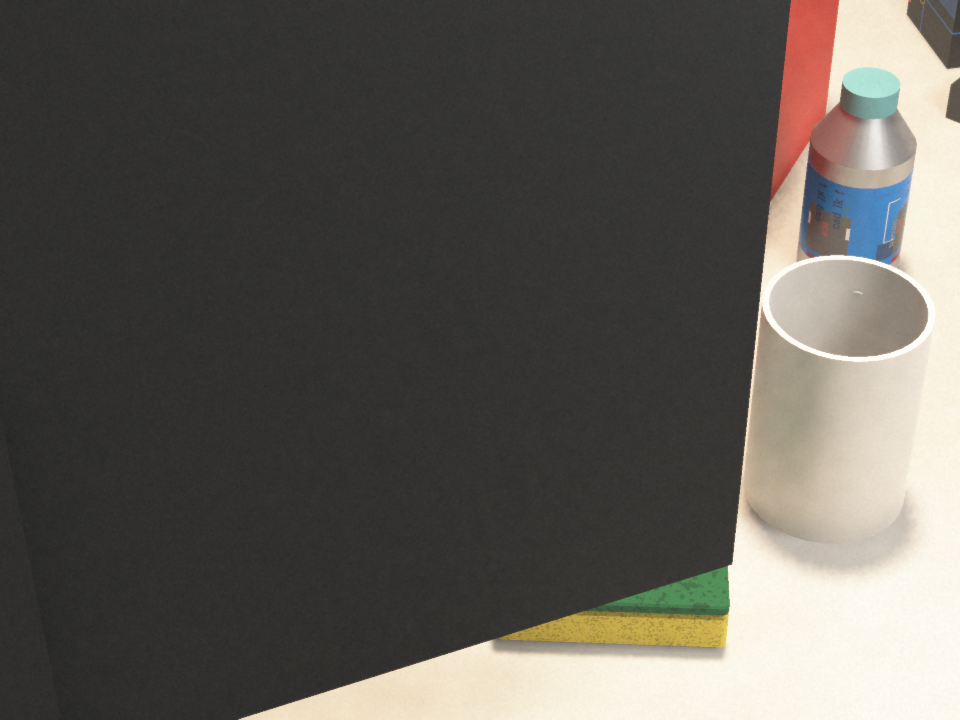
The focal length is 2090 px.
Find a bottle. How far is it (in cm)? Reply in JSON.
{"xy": [859, 173], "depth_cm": 108.9}
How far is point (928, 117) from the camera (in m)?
1.27
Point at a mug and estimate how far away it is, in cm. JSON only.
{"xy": [836, 405], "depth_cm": 93.6}
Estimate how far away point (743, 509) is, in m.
1.01
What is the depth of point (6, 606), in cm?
68.1
